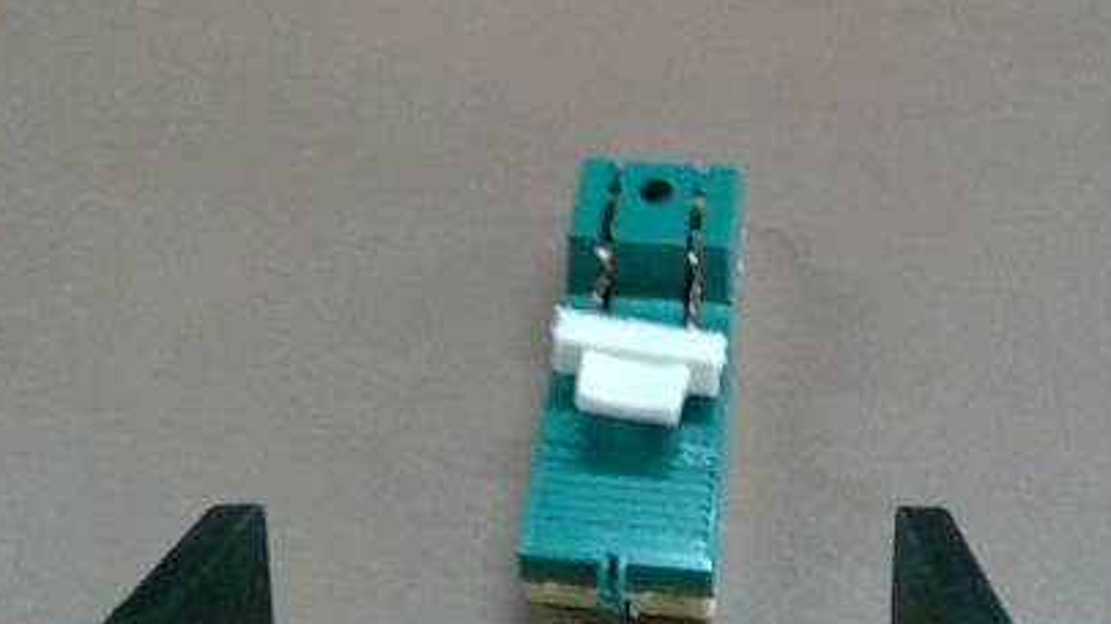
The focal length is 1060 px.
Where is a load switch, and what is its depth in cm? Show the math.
Location: (636, 428)
Edges: (612, 614), (649, 164)
Size in the image = sqrt((649 - 612)**2 + (614 - 164)**2) = 452 px
True size ~ 10.8 cm
Depth = focal length * true size / size in the image = 1060 * 10.8 / 452 = 25.3 cm
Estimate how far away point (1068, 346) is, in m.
0.29
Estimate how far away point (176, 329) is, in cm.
30.3
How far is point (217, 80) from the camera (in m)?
0.37
